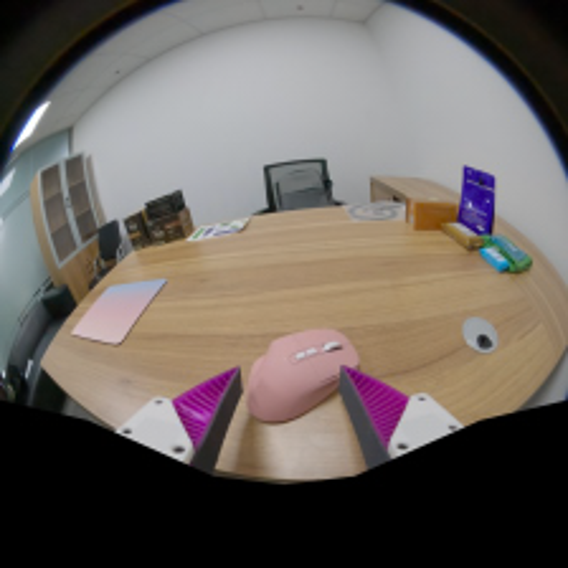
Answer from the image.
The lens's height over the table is 20.5 centimetres.
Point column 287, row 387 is 3.1 centimetres above the table.
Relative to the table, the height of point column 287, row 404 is 1.9 centimetres.
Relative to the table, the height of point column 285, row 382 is 3.3 centimetres.
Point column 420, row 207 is 5.9 centimetres above the table.
